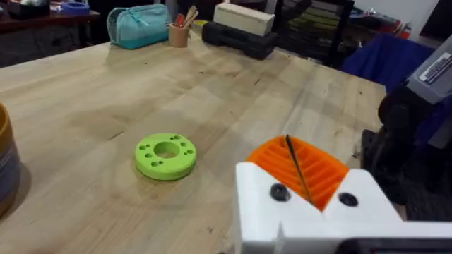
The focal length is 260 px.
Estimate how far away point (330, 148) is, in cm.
49.3
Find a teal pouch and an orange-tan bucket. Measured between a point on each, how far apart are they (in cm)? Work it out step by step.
Teal pouch: pixel (137, 23), depth ≈ 70.2 cm
Orange-tan bucket: pixel (10, 161), depth ≈ 27.2 cm
Difference across the image ≈ 32.3 cm
Depth difference = 70.2 − 27.2 = 43.0 cm
Total distance = √(difference across the image² + depth difference²) = √(32.3² + 43.0²) = 53.8 cm
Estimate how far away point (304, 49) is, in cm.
152.1
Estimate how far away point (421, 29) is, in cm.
167.0
